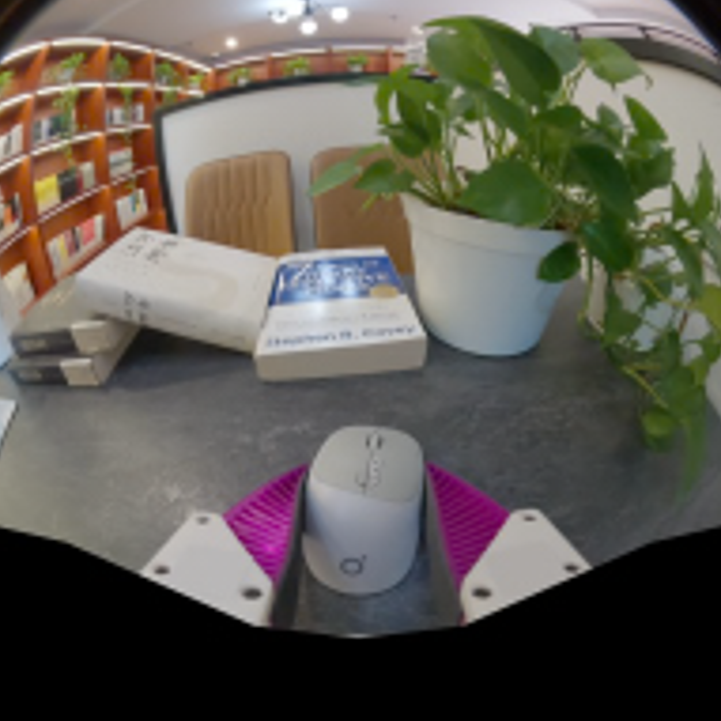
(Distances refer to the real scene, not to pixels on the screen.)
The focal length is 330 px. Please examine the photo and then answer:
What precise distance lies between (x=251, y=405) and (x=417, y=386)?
0.439 ft

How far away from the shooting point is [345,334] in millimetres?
270

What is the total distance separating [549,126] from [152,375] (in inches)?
14.50

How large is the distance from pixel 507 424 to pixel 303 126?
1.212 meters

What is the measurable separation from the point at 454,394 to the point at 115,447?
0.285 metres

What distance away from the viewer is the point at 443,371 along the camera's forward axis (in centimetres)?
27.6

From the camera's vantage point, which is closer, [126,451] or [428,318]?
[126,451]

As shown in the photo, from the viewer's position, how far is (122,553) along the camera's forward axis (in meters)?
0.142

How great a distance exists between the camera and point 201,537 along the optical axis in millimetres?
85

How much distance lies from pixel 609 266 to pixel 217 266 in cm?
36.4

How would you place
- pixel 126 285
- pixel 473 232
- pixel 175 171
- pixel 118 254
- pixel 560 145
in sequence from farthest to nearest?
pixel 175 171
pixel 118 254
pixel 126 285
pixel 473 232
pixel 560 145

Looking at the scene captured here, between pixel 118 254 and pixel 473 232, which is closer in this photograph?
pixel 473 232

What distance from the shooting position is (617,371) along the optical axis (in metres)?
0.260

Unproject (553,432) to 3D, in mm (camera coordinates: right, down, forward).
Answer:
(146, 57, 217)

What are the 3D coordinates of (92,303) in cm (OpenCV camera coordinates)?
(-26.1, -5.0, 23.7)

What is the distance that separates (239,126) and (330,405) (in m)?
1.216

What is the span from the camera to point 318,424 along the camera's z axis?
0.237m

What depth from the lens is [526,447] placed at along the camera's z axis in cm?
21.0

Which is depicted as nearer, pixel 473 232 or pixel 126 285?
pixel 473 232

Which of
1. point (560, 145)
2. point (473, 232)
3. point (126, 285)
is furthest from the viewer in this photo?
point (126, 285)

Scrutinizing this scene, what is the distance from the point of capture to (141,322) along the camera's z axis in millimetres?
259

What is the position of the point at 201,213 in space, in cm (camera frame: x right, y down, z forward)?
(-56.7, -51.5, 99.4)

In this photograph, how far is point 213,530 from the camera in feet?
0.297
